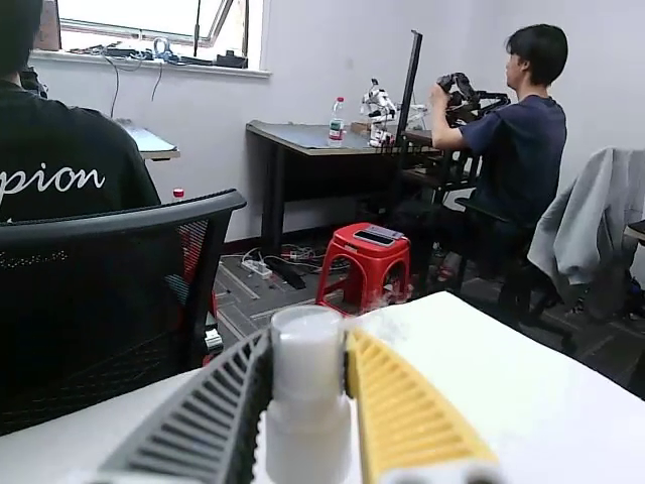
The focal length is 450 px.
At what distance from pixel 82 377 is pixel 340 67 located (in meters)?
2.267

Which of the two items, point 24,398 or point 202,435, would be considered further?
point 24,398

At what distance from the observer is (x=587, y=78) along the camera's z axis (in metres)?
2.473

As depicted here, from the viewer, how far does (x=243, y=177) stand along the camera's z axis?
2498 millimetres

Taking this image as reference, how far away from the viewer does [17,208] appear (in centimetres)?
64.3

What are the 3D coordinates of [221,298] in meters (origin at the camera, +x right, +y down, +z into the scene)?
(-0.478, 0.259, 2.115)

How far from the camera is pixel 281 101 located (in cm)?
245.4

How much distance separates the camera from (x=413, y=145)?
6.947 feet

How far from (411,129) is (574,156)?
1.062 meters

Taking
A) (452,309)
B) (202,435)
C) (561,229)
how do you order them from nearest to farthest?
1. (202,435)
2. (452,309)
3. (561,229)

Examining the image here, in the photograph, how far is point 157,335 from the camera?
75.7 centimetres

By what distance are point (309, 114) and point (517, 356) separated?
2169 mm

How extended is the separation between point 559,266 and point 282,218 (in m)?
1.490

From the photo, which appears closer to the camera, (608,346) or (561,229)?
(561,229)

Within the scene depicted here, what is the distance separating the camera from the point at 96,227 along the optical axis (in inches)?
20.39

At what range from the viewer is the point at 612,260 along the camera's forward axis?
4.703ft

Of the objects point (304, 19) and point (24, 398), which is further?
point (304, 19)

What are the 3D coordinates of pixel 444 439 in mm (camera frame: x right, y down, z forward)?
(23, 37, 85)

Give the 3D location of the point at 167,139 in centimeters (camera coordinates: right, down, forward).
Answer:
(-75.4, -50.0, 220.0)

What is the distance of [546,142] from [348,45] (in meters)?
1.389

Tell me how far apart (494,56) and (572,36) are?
47.3 centimetres

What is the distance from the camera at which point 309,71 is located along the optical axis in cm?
247.9

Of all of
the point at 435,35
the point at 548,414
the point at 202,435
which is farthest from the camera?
the point at 435,35
